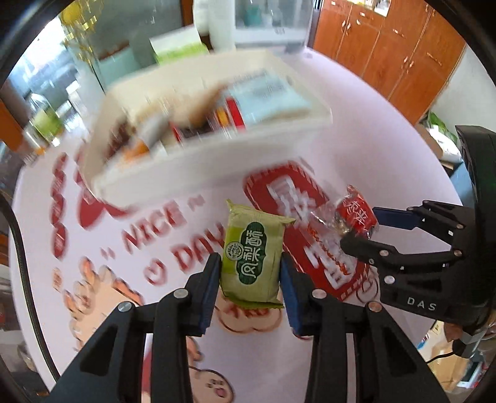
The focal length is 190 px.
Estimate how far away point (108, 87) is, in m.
0.297
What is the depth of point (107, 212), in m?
0.223
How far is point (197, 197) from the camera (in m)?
0.235
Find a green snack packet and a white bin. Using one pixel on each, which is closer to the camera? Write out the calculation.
Green snack packet: pixel (253, 254), depth ≈ 10.0 cm
White bin: pixel (198, 164), depth ≈ 19.4 cm
Comparison: 10.0 < 19.4
Answer: green snack packet
